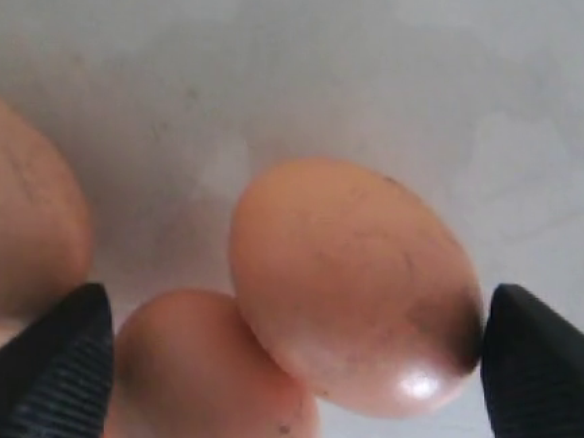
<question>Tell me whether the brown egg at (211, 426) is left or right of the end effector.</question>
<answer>left</answer>
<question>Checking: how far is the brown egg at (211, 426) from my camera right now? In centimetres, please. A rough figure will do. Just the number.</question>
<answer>12</answer>
